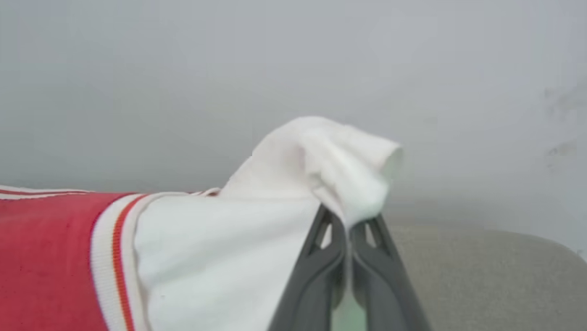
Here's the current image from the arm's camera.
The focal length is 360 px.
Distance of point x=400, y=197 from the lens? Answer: 58.8 cm
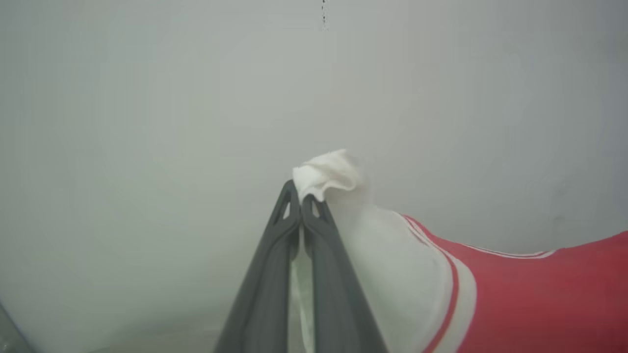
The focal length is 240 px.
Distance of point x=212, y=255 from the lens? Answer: 52.9 cm
